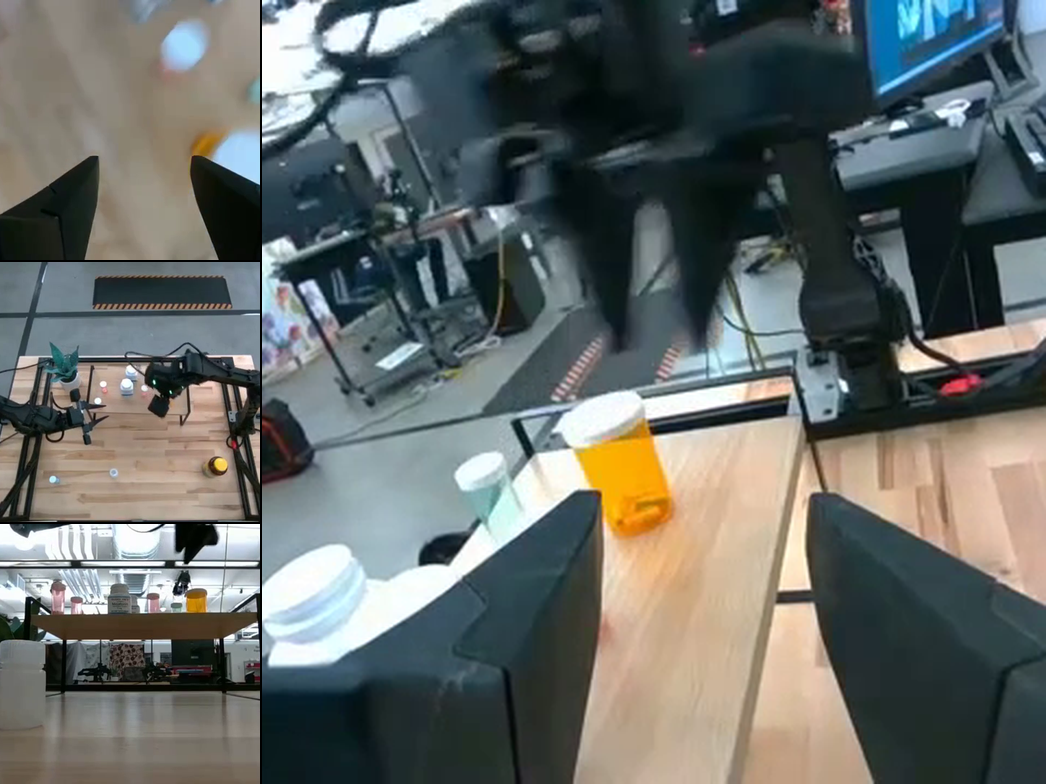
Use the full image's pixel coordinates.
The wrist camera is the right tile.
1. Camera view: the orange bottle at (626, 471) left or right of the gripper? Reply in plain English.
Compared with the jaws, the orange bottle at (626, 471) is off to the left.
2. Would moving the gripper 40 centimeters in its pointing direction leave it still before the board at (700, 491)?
No
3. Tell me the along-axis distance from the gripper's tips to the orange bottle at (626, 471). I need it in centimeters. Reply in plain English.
Counting only the direction the gripper points, the orange bottle at (626, 471) is ahead of the jaw tips by 23.4 centimeters.
